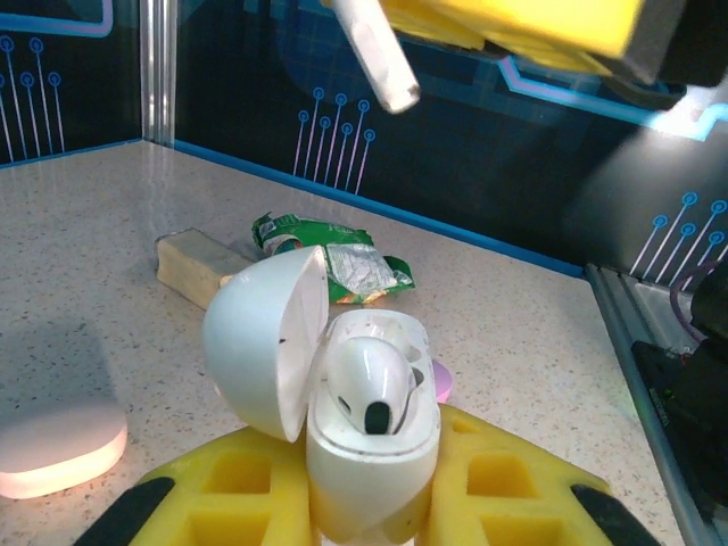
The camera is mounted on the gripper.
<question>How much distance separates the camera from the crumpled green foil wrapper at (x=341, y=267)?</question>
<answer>16.7 inches.</answer>
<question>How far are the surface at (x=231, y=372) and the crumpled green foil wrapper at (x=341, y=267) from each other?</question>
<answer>14.3 inches.</answer>
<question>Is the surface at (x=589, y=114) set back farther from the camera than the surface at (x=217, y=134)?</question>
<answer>No.</answer>
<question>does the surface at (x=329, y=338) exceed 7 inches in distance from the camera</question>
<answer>No.</answer>
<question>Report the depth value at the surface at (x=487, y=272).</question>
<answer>21.4 inches.</answer>
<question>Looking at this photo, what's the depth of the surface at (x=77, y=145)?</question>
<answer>25.1 inches.</answer>
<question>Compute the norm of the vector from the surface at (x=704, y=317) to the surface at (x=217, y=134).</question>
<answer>27.8 inches.</answer>
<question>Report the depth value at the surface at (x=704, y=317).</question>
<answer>13.0 inches.</answer>
